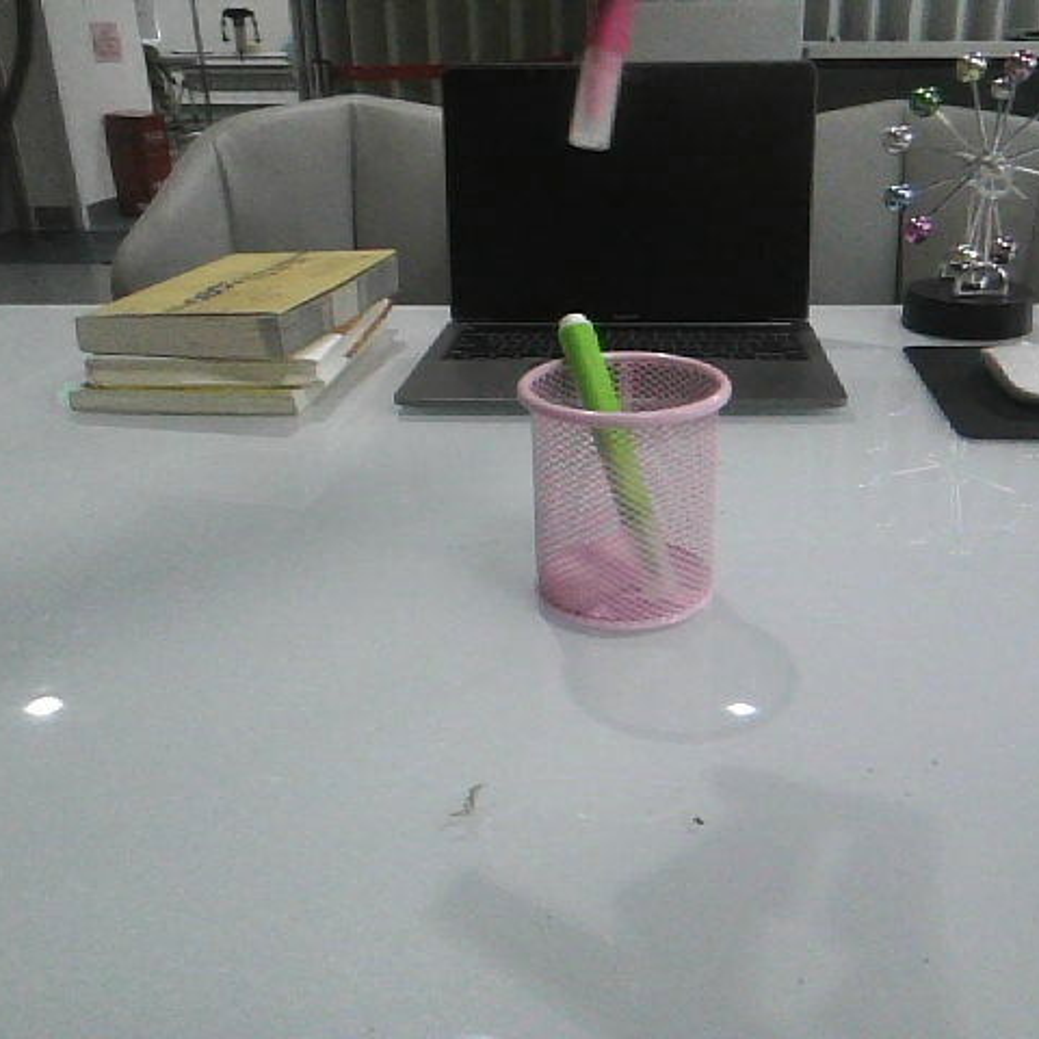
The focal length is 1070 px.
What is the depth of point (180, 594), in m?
0.49
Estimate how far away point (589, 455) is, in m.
0.42
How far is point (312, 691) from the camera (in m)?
0.42
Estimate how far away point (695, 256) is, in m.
0.88
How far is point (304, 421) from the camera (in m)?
0.71
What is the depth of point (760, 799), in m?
0.36
